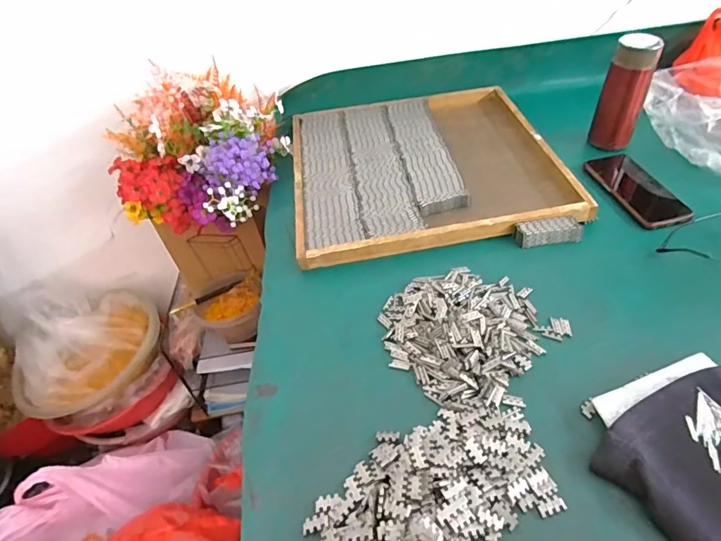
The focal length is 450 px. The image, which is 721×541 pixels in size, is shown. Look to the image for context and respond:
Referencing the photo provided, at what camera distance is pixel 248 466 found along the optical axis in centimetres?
41.5

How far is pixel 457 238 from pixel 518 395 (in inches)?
8.71

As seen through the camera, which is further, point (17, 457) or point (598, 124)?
point (17, 457)

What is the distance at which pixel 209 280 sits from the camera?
94.6cm

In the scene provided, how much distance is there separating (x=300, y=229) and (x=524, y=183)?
13.27 inches

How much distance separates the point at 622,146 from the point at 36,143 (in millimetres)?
1082

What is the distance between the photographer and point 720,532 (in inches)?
12.37

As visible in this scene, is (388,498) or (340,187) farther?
(340,187)

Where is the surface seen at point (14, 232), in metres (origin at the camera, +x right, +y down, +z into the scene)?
(-0.711, -0.079, 0.993)

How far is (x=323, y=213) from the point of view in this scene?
630 millimetres

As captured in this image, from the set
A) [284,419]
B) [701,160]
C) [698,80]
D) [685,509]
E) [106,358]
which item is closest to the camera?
[685,509]

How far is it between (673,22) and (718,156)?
32.0 cm

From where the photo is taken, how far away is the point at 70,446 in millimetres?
1176

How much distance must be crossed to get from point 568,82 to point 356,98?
0.41m

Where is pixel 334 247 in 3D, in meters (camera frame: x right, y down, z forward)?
(-0.032, -0.030, 0.579)

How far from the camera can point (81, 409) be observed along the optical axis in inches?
35.46

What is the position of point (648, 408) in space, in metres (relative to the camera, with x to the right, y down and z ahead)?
(0.262, 0.126, 0.388)

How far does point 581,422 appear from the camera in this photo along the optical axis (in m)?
0.40

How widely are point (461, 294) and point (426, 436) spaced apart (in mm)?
174

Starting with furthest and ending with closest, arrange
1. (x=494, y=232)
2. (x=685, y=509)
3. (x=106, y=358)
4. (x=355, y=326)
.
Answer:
(x=106, y=358), (x=494, y=232), (x=355, y=326), (x=685, y=509)

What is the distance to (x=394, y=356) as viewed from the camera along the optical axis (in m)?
0.48

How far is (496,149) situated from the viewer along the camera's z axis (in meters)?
0.72

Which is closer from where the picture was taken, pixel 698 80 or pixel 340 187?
pixel 340 187
